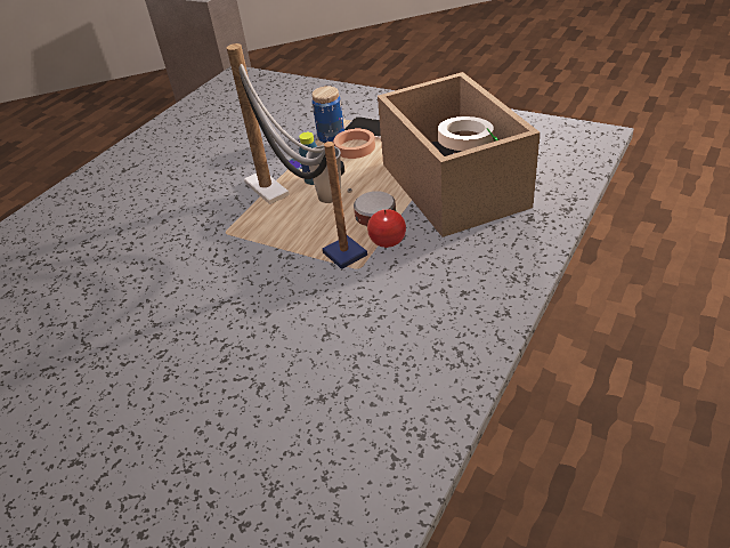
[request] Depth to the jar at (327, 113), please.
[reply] Looking through the camera, the jar at (327, 113) is about 152 centimetres away.
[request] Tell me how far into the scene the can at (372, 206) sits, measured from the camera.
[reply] Relative to the camera, the can at (372, 206) sits at a depth of 131 centimetres.
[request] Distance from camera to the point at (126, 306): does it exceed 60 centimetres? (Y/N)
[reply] Y
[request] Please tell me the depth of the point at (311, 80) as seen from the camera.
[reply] From the viewpoint of this photo, the point at (311, 80) is 185 centimetres away.
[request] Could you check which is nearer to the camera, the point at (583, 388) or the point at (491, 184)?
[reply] Of the two, the point at (583, 388) and the point at (491, 184), the one nearest the camera is the point at (491, 184).
